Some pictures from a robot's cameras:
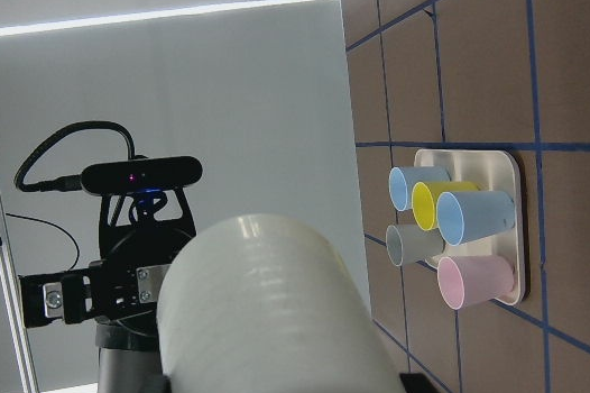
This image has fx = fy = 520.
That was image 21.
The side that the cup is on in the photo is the right.
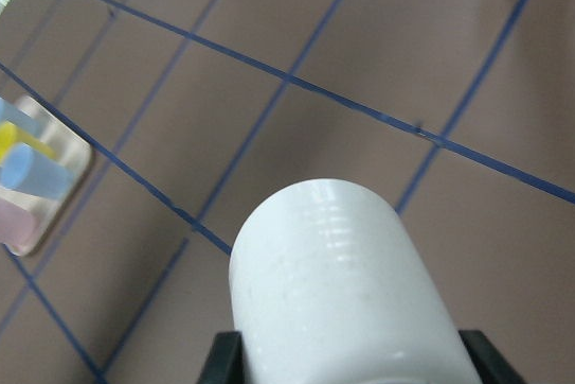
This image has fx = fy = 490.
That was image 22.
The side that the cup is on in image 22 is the left.
